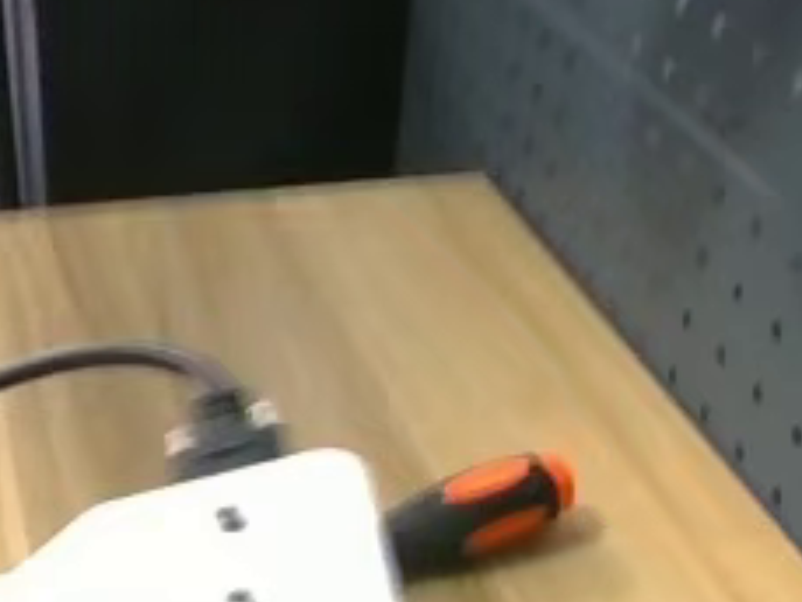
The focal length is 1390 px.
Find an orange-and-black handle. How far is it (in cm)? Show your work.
Position in the image: (492, 509)
Opposite edges: (463, 470), (498, 550)
Size in the image = sqrt((498 - 463)**2 + (550 - 470)**2) = 87 px
Physical size ~ 2.7 cm
Distance from the camera = focal length * physical size / size in the image = 1390 * 2.7 / 87 = 43.1 cm
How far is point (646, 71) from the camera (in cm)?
48.5
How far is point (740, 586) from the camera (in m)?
0.414
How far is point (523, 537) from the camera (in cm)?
42.9
